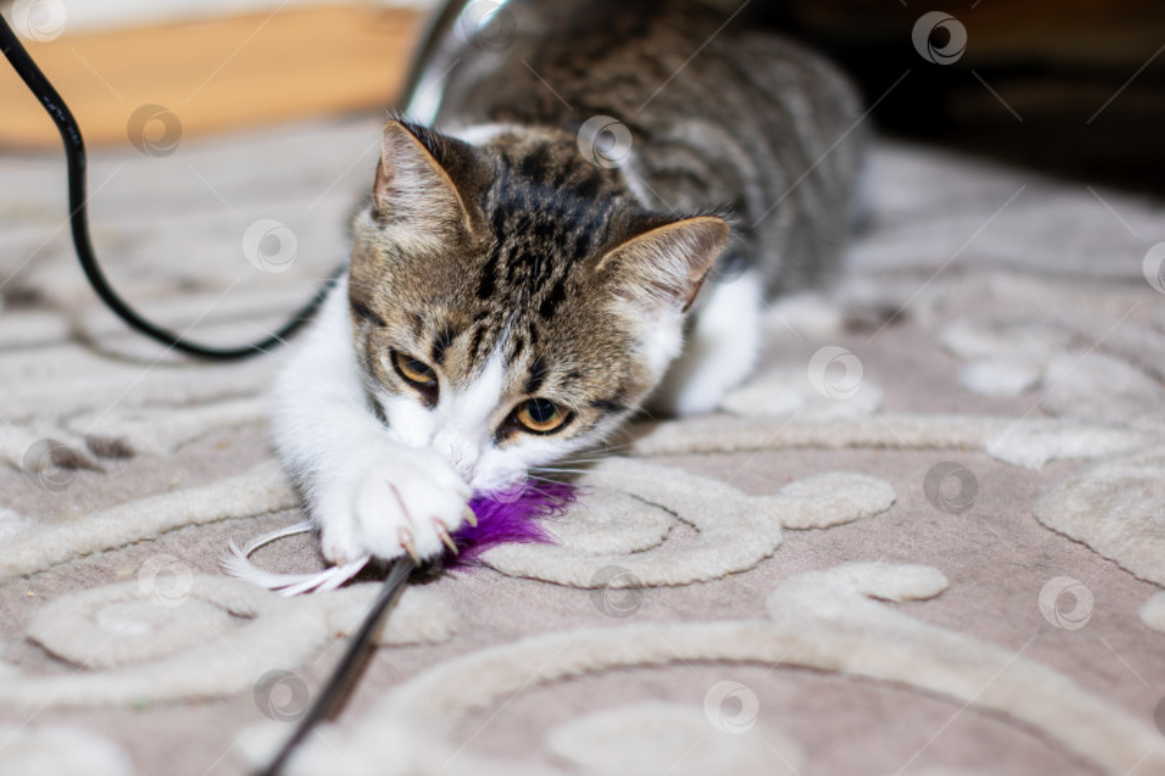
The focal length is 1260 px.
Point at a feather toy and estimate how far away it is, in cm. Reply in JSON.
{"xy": [468, 539], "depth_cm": 28.9}
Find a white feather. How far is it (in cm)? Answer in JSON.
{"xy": [285, 581], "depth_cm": 27.1}
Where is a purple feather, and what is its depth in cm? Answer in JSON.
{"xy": [509, 518], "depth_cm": 29.3}
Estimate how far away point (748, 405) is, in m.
0.369
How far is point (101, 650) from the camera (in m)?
0.250
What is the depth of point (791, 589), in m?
0.274
